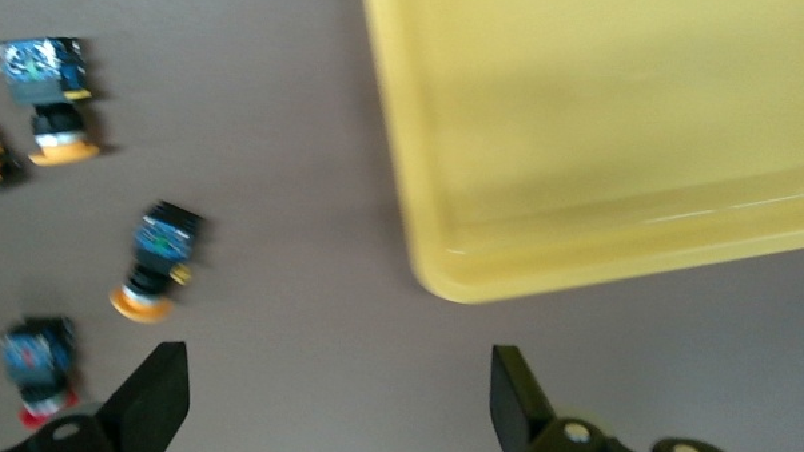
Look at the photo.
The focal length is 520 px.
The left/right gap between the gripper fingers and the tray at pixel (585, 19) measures 144 millimetres to the right.
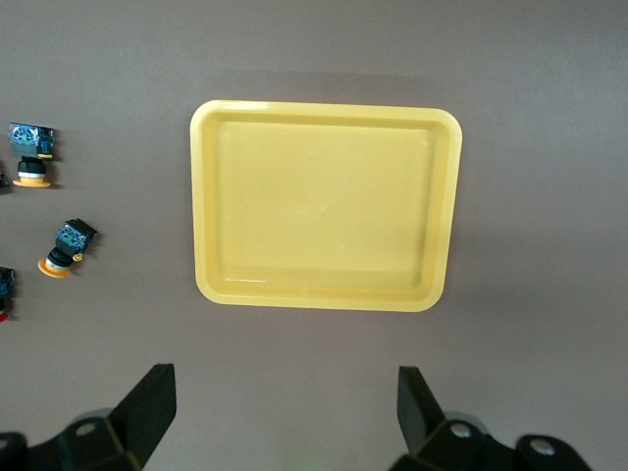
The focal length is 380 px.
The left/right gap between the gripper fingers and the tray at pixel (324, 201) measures 25 millimetres to the right.
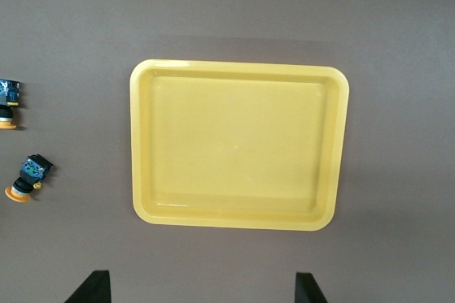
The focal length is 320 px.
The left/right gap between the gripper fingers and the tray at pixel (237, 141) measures 30 millimetres to the right.
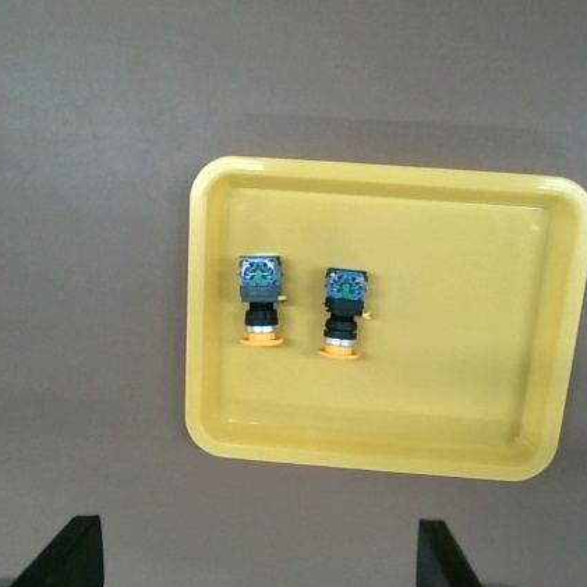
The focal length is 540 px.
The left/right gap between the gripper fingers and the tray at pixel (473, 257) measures 164 millimetres to the right.
